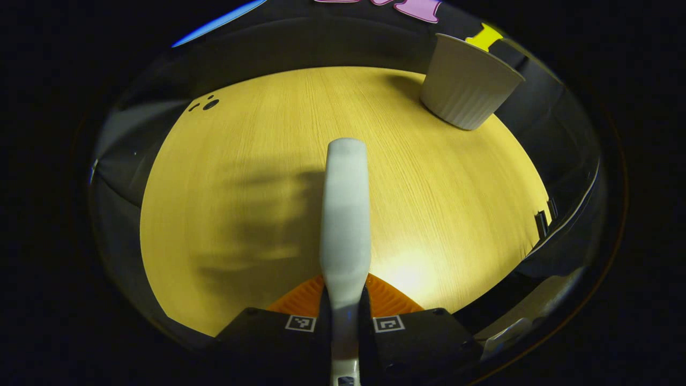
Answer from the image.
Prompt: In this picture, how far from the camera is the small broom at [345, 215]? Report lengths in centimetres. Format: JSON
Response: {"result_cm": 10.8}

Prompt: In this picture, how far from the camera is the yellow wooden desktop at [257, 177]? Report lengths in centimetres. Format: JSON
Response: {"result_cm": 22.5}

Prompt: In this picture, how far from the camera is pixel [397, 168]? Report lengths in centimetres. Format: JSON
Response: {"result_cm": 24.6}

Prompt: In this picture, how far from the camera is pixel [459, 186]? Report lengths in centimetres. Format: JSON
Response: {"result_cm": 23.9}

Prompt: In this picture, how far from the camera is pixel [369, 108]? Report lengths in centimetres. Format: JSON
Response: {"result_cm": 30.2}

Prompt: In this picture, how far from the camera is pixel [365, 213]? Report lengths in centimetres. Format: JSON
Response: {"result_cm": 11.2}

